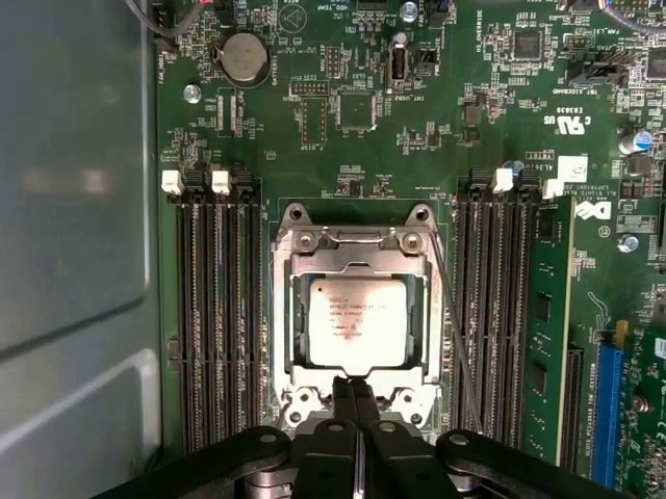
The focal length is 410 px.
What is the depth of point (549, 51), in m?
0.18
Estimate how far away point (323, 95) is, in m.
0.18
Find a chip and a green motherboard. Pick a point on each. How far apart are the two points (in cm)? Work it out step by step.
Chip: pixel (526, 41), depth: about 18.0 cm
Green motherboard: pixel (501, 116), depth: about 18.3 cm
Offset across the image: about 3.4 cm
Depth offset = 18.3 - 18.0 = 0.3 cm
Distance = sqrt(offset across the image^2 + depth offset^2) = sqrt(3.4^2 + 0.3^2) = 3.4 cm
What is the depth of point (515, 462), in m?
0.09
